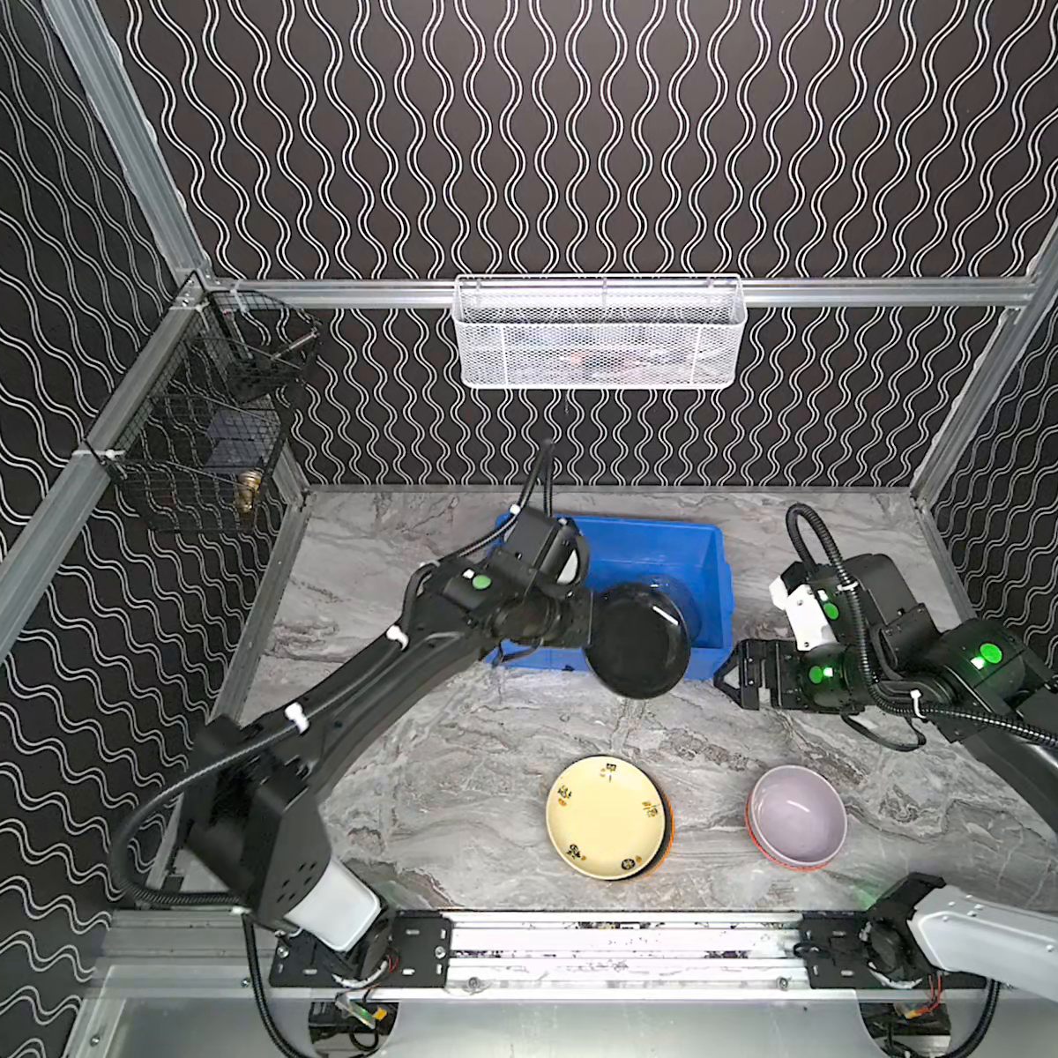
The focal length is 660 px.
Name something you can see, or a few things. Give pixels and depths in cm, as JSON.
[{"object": "white wire mesh basket", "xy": [593, 332], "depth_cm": 61.6}, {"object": "lavender bowl", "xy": [796, 816], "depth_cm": 83.1}, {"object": "black wire basket", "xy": [200, 448], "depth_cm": 95.2}, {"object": "aluminium base rail", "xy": [436, 956], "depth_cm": 75.0}]
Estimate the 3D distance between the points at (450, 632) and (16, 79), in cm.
70.0
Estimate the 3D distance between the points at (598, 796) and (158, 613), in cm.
62.2
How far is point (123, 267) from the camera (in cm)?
80.9
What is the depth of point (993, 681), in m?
0.458
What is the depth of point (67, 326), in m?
0.710
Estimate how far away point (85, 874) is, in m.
0.733
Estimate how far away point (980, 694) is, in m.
0.452
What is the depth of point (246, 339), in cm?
101.4
